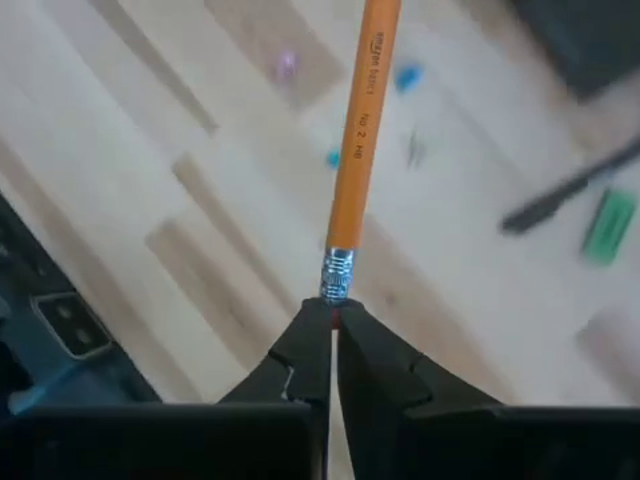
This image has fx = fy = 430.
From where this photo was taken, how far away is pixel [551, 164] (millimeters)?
296 millimeters

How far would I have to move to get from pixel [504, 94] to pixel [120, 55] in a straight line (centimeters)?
26.0 centimeters

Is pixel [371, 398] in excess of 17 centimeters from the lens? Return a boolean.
false

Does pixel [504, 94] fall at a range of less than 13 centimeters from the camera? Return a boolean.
false

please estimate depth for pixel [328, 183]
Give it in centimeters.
28.7 centimeters

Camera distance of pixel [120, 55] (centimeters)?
28.4 centimeters

